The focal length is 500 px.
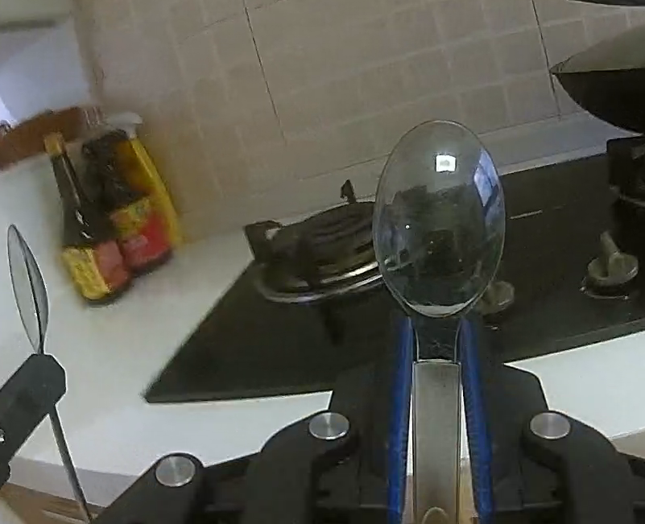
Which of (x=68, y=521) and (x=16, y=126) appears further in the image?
(x=16, y=126)

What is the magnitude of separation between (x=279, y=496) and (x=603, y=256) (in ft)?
1.104

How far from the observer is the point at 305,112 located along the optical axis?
2.589 ft

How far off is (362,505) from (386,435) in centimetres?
1.7

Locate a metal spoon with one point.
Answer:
(438, 220)

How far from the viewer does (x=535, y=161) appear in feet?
2.258

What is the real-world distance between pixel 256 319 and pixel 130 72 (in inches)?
23.99

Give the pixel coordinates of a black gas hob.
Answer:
[601, 253]

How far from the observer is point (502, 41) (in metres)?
0.659

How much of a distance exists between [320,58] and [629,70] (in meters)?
0.518

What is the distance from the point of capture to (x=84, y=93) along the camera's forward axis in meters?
0.849

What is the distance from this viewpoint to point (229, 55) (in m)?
0.782

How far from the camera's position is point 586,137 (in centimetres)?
66.6

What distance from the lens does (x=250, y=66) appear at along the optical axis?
0.780m

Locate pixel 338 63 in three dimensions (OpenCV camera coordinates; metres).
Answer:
(0.017, -0.311, 0.742)

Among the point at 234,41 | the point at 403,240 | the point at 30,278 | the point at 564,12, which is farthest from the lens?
the point at 234,41

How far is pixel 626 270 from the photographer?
0.308 metres

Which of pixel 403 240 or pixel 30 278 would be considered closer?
pixel 403 240

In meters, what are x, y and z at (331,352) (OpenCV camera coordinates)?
(0.006, 0.074, 0.399)
